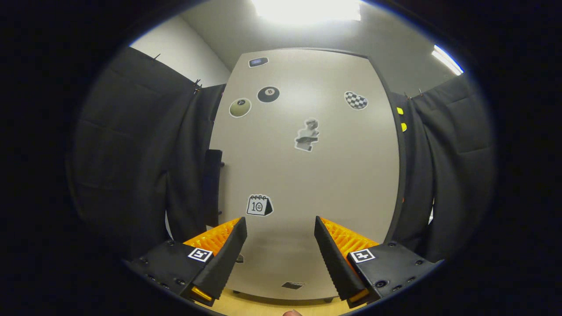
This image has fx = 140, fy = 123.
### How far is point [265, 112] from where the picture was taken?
Close to 22.7 cm.

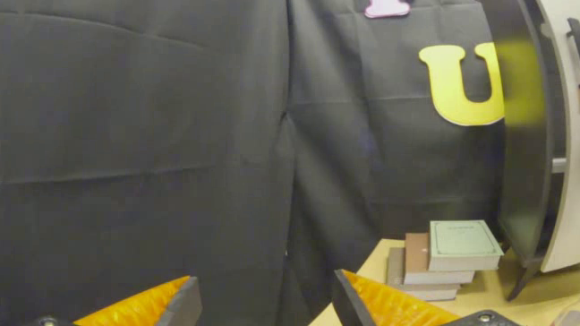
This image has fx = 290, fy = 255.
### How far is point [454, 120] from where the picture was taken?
Close to 91.7 cm.

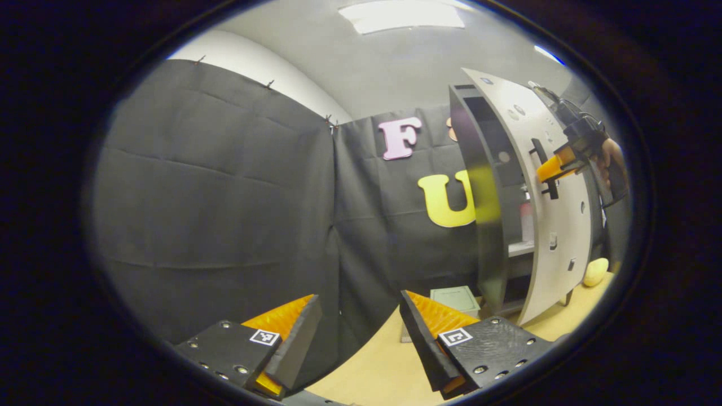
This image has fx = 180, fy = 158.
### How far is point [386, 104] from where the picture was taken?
Close to 250.5 cm.

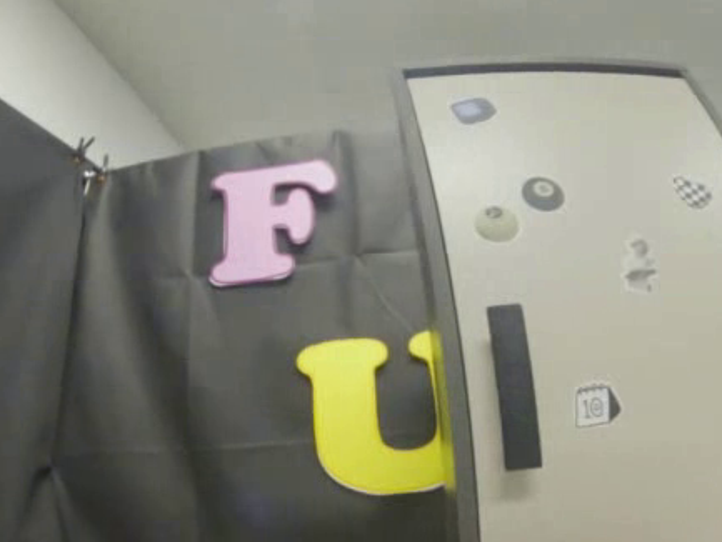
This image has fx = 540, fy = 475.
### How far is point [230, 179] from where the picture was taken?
Close to 137.1 cm.

